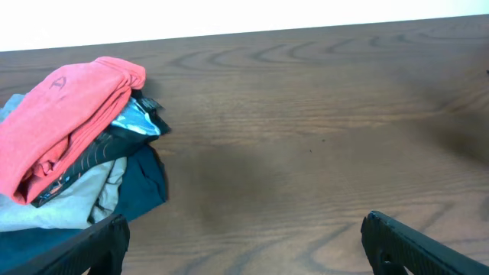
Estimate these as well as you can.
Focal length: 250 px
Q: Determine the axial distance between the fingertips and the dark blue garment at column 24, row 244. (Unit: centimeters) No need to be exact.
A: 17 centimeters in the pointing direction.
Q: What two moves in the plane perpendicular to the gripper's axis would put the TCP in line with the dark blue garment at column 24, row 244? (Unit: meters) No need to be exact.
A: The gripper should go 0.30 meters to the left and 0.21 meters down.
